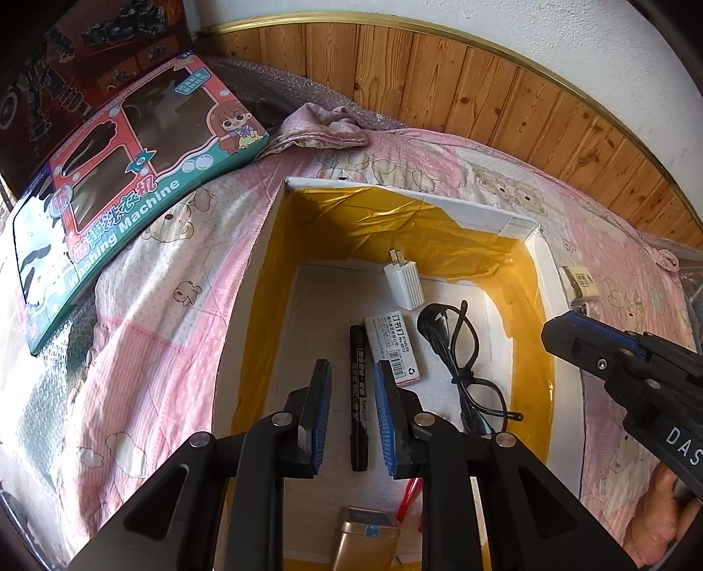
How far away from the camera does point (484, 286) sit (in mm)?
286

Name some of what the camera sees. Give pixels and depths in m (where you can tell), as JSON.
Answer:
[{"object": "crumpled pink cloth", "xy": [320, 128], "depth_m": 0.341}, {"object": "white wall", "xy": [548, 26]}, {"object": "toy washing machine box", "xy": [131, 175]}]

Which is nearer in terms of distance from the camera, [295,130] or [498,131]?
[295,130]

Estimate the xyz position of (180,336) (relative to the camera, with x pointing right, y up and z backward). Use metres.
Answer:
(-0.186, -0.042, -0.251)

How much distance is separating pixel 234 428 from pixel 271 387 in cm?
7.7

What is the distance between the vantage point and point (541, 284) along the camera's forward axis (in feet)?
0.618

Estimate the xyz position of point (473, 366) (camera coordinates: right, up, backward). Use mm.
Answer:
(128, -71, -256)

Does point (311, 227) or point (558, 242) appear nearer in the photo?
point (311, 227)

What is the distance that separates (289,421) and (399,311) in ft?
0.648

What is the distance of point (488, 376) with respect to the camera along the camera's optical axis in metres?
0.252

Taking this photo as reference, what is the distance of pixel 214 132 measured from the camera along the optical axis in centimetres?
28.4

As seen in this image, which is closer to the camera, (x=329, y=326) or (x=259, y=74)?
(x=329, y=326)

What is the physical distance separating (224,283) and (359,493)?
0.849 ft

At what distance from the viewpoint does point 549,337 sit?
0.110 metres

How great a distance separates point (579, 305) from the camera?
10.89 inches

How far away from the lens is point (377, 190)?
0.192m

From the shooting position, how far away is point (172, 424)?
8.21 inches

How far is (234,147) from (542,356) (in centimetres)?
41.2
